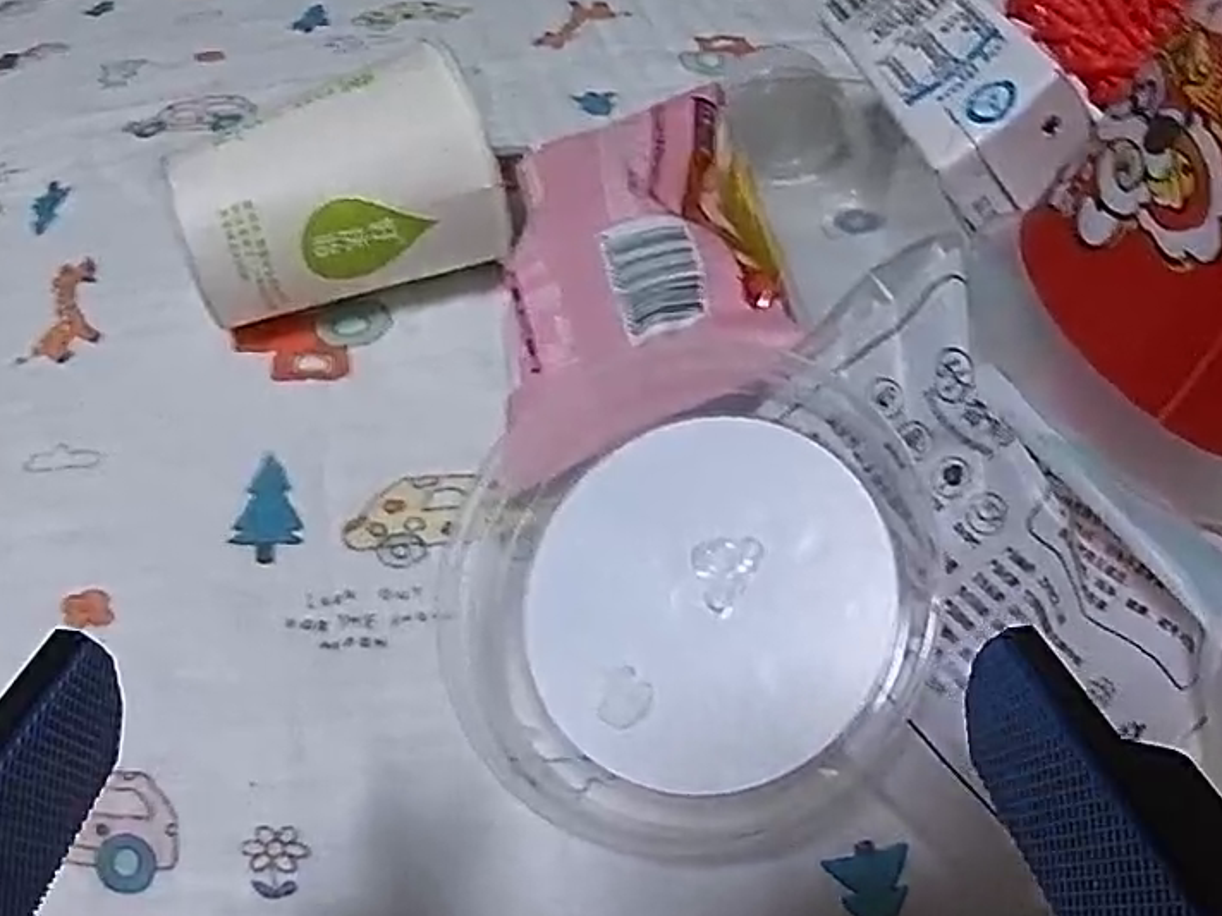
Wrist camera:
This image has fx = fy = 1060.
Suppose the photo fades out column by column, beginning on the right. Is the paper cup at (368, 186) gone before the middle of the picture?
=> no
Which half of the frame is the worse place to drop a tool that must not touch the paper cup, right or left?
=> left
